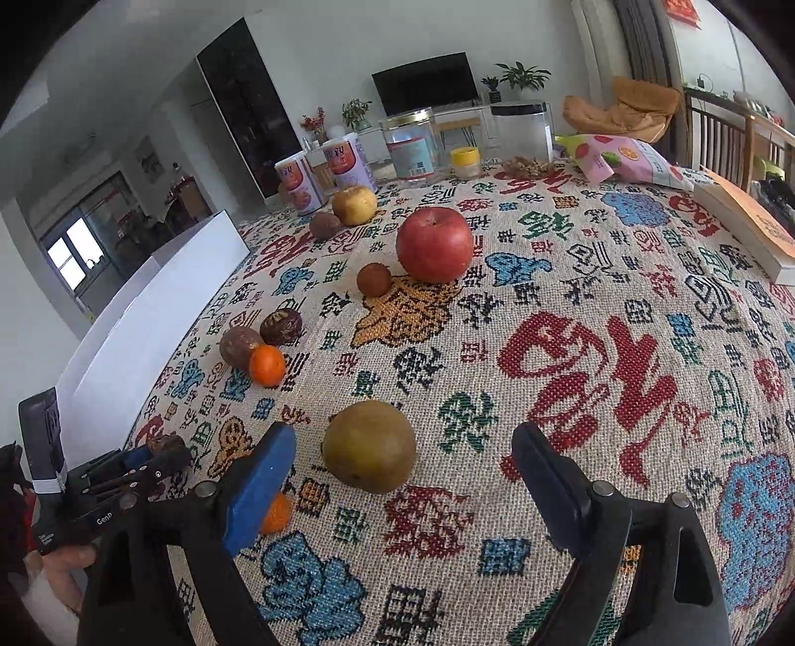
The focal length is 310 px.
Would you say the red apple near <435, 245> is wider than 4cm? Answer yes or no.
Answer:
Yes.
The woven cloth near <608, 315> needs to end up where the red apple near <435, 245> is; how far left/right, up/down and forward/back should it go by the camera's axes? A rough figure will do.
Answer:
Left by 12cm; up by 5cm; forward by 4cm.
